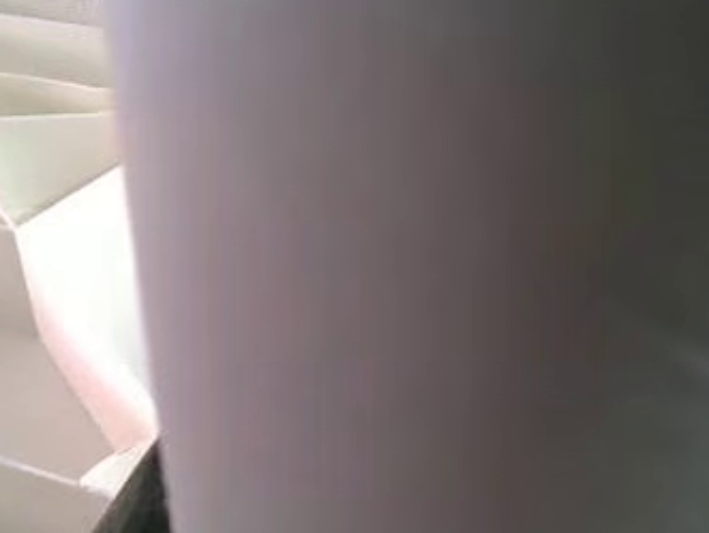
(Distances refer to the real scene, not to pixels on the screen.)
What's the length of the vector from point (480, 58) to point (637, 497)? Roughly is fine. Tell me briefly. From point (480, 58) to point (637, 497) it is 1 in.
Depth of point (133, 491) from the viewer? Roughly is fine. Tell me briefly. Point (133, 491) has a depth from the camera of 3 in.
depth from camera for point (185, 5)
Roughly is fine. Tell me briefly. Measured from the camera, point (185, 5) is 2 in away.
If I'm looking through this camera, how far away is point (480, 58)? Roughly is fine. Tell me briefly. The picture puts point (480, 58) at a depth of 2 in.
Point (185, 5) is how far from point (228, 354)? Roughly is fine. Tell me briefly. The Euclidean distance from point (228, 354) to point (185, 5) measures 1 in.
What is the distance between the camera and point (343, 133)? Roughly is fine. Answer in a sentence. From where the picture was taken, point (343, 133) is about 2 in away.
What's the camera depth reading for point (637, 497)? Roughly is fine. Tell me briefly. The picture puts point (637, 497) at a depth of 2 in.
